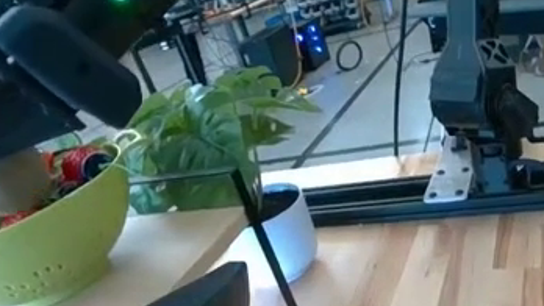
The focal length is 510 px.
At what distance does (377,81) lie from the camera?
422.9 cm

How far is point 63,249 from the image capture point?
12.65 inches

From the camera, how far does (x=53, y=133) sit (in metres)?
0.298

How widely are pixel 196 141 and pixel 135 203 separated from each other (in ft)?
0.273

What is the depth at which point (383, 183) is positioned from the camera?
0.629 m

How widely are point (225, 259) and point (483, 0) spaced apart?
0.403 meters

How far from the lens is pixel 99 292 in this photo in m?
0.347

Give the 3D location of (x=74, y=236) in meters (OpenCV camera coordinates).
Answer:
(-0.117, 0.051, 0.325)

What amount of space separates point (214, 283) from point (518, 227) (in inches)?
18.19

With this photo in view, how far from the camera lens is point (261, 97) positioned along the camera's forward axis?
0.481 metres

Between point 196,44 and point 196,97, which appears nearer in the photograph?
point 196,97

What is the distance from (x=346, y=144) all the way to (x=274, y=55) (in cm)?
156.2

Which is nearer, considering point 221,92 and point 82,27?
point 82,27

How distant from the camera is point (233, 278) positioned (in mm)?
99

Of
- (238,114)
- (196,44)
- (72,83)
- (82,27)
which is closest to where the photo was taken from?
(72,83)

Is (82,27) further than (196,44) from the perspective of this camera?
No

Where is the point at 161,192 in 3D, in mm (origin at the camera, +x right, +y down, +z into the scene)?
(-92, 35, 456)

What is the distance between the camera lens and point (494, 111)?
1.553 ft

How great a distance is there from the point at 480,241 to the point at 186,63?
4.107m

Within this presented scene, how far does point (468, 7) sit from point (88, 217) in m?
0.367

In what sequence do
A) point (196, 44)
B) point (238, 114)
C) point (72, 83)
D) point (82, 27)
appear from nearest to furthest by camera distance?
point (72, 83) → point (82, 27) → point (238, 114) → point (196, 44)

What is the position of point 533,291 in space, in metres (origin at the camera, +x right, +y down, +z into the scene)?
(0.219, 0.116, 0.388)

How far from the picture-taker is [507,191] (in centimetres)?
50.6
